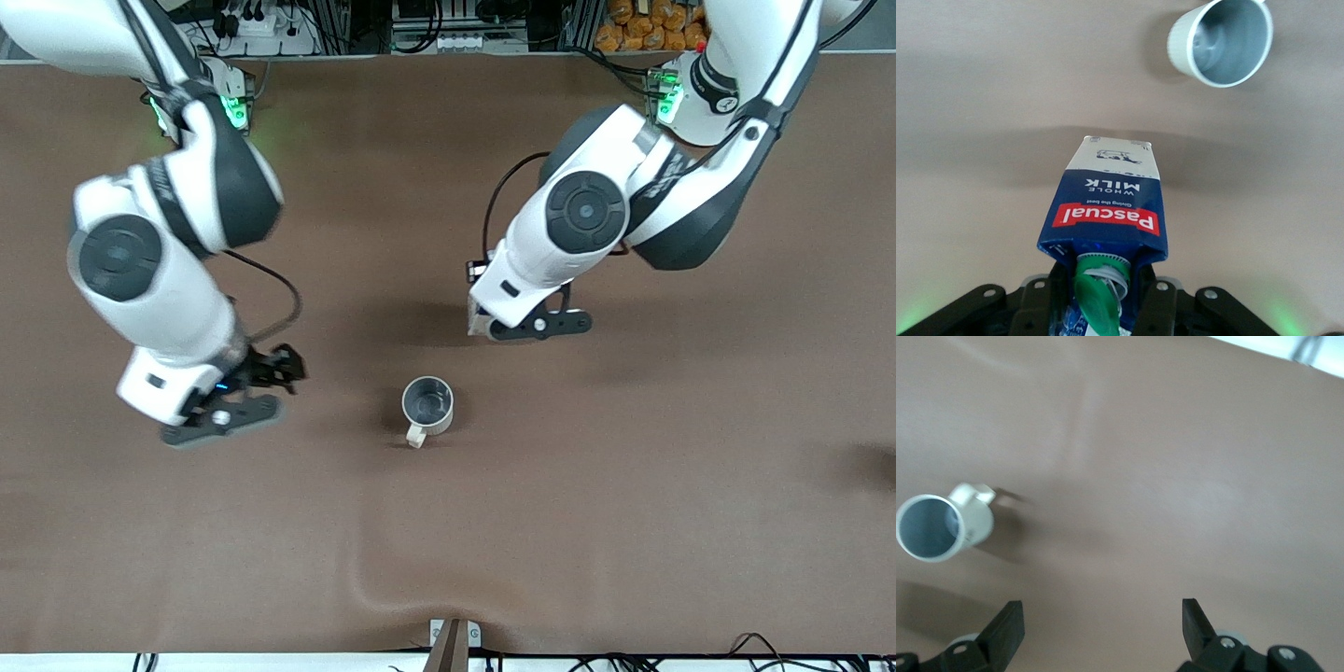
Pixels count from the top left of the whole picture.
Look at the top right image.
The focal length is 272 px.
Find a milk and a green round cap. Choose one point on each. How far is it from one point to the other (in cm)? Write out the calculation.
Milk: pixel (1106, 213), depth ≈ 13.9 cm
Green round cap: pixel (1099, 297), depth ≈ 12.2 cm
Gap across the image ≈ 3.5 cm
Depth gap = 13.9 - 12.2 = 1.7 cm
Distance = sqrt(gap across the image^2 + depth gap^2) = sqrt(3.5^2 + 1.7^2) = 3.9 cm
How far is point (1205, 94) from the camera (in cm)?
37.1
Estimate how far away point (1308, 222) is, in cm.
47.7
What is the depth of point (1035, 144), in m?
0.381
